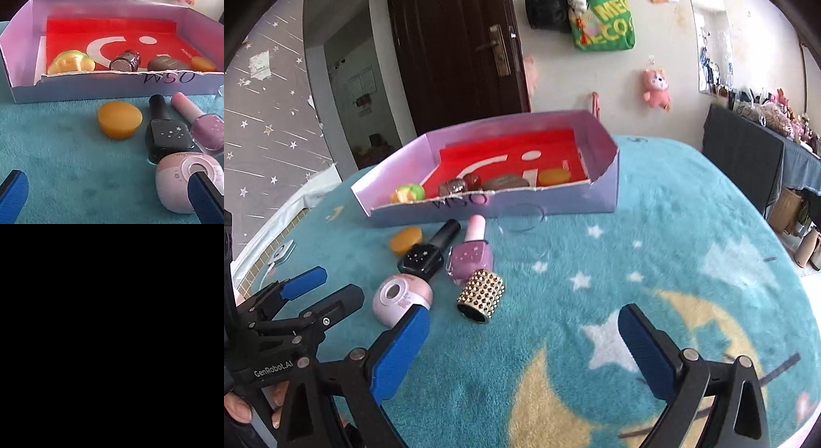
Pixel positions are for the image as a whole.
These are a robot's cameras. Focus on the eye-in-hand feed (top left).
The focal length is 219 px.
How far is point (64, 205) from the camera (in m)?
0.129
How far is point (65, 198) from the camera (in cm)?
13.3
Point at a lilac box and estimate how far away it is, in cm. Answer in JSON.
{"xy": [130, 92], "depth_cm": 21.8}
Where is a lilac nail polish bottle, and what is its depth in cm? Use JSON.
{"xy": [211, 132], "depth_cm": 17.0}
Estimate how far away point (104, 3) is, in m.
0.352
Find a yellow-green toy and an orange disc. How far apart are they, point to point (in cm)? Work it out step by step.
Yellow-green toy: at (71, 61), depth ≈ 20.1 cm
Orange disc: at (119, 120), depth ≈ 17.5 cm
Difference in the image plane ≈ 6.9 cm
Depth difference = 20.1 - 17.5 = 2.6 cm
Total distance = √(difference in the image plane² + depth difference²) = √(6.9² + 2.6²) = 7.4 cm
